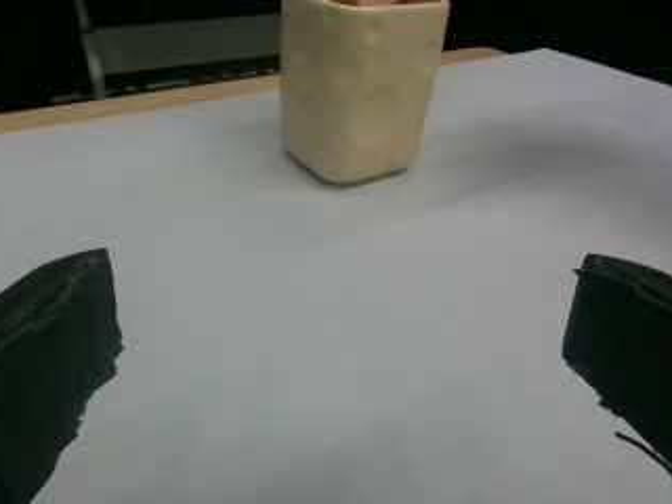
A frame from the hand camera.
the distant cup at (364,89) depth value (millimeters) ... 267
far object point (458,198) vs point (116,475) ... point (458,198)
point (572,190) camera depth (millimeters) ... 338
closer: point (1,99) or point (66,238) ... point (66,238)
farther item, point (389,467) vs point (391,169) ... point (391,169)
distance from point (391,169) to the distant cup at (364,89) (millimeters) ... 69
